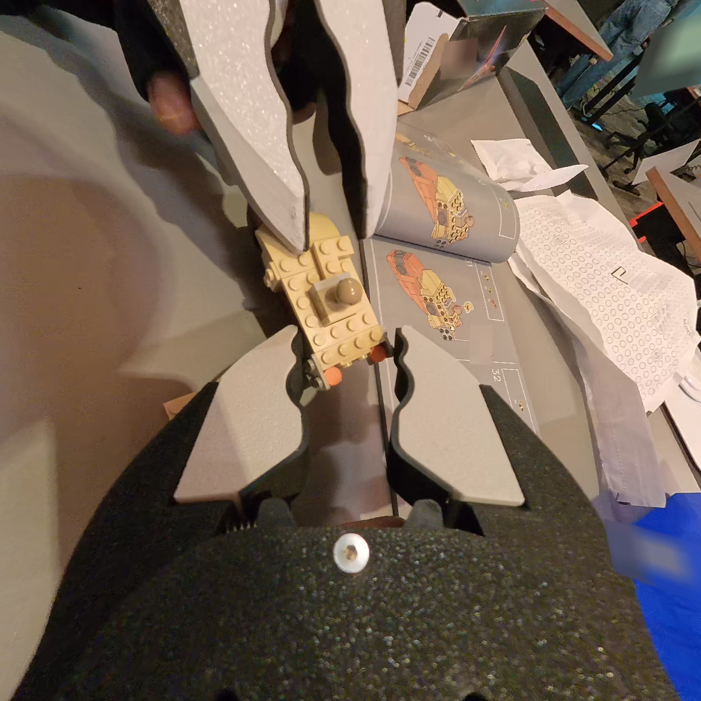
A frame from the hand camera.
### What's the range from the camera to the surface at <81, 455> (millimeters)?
110 millimeters

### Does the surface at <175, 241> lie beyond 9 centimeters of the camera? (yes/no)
yes

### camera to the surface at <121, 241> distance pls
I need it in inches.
5.6 inches

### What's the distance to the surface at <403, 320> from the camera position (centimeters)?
19.4 centimeters

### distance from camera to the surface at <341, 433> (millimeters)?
154 millimeters

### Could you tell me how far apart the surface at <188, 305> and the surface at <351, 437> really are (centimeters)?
10.5 centimeters

